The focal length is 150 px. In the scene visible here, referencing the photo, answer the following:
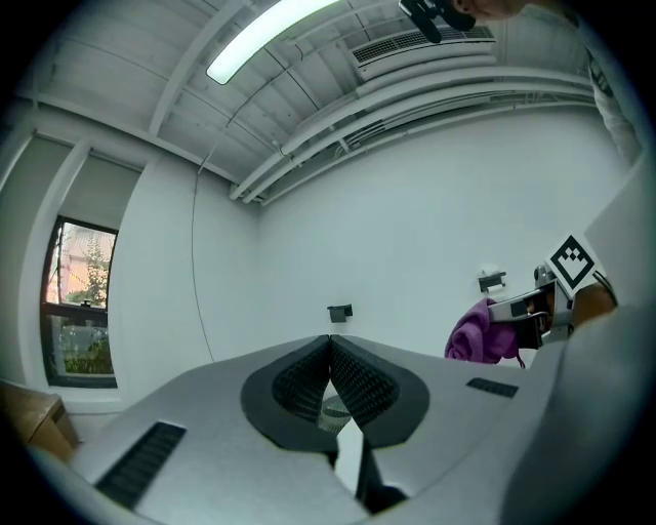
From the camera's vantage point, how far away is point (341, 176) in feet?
5.067

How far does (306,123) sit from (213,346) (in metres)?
2.419

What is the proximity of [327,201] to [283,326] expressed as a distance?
1429mm

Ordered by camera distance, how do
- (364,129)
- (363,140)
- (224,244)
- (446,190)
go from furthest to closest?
(224,244) → (363,140) → (364,129) → (446,190)

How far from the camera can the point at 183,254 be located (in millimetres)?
1177

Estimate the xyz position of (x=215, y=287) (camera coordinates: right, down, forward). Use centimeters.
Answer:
(-116.6, 29.1, 139.4)

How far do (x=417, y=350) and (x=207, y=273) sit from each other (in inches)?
78.60

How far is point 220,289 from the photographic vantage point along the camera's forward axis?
1.436 metres

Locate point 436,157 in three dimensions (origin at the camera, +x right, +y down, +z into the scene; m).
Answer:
(0.969, -0.921, 1.078)

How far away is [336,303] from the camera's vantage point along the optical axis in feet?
4.358

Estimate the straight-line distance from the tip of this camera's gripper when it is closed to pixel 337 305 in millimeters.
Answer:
1263

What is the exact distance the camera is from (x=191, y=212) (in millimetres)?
1297

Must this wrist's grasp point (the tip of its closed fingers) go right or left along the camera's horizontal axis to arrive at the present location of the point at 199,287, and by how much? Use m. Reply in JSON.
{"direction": "left", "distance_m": 1.264}

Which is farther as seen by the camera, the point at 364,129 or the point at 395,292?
the point at 364,129

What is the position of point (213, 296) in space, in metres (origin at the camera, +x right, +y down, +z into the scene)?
(-1.166, 0.380, 1.351)

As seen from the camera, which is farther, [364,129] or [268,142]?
[268,142]

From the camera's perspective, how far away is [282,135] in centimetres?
146.6

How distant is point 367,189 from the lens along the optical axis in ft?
4.499

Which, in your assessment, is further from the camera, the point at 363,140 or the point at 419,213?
the point at 363,140

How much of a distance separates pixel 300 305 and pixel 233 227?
126.7 cm

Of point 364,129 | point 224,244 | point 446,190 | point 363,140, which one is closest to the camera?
point 446,190

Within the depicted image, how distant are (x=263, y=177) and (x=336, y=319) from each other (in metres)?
1.838

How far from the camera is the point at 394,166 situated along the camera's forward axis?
127.2 centimetres

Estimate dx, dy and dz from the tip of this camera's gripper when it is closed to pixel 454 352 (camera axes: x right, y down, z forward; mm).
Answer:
(197, 97, 78)

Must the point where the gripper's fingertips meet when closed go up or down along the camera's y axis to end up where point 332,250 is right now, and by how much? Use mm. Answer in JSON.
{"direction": "up", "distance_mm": 137}

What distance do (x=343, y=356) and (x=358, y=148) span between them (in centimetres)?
182.6

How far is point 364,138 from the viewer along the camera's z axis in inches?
54.46
